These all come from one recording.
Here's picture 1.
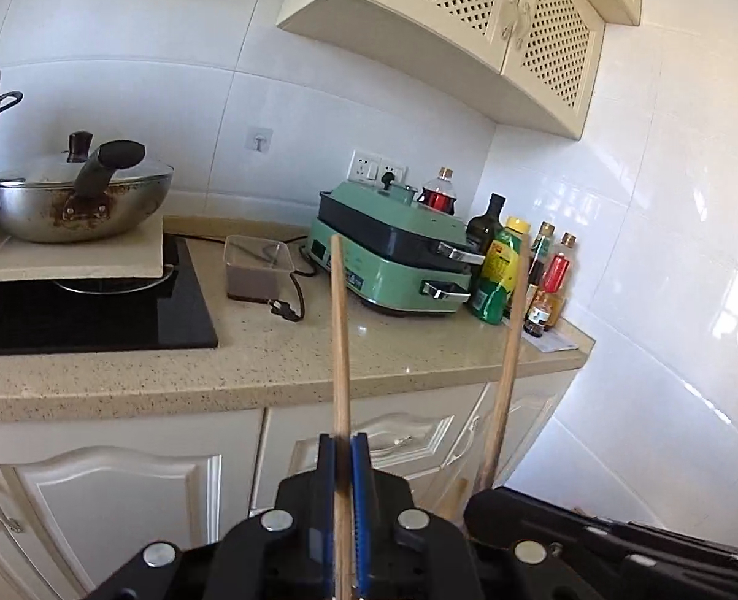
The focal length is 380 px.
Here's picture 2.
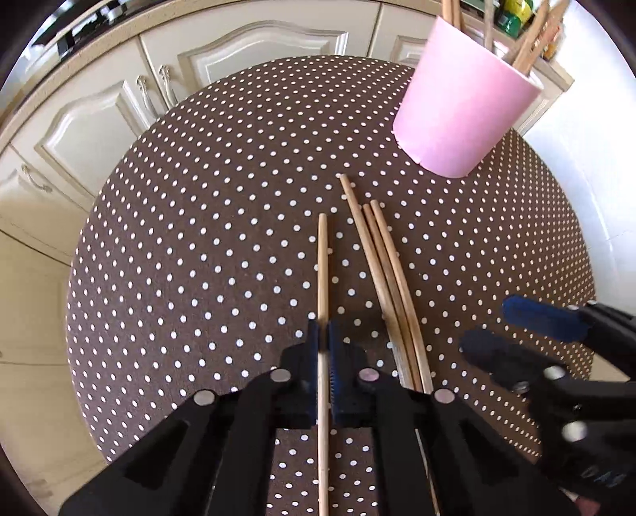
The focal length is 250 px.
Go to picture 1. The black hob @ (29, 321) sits 0.333 meters from the camera.
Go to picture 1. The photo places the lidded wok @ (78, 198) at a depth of 0.327 meters.
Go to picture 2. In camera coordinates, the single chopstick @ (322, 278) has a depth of 0.132 meters.
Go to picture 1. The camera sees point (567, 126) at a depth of 0.832 meters.
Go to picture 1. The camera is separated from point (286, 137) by 0.836 meters.
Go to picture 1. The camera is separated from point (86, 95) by 0.547 meters.
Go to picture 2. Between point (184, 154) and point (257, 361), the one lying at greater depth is point (184, 154).
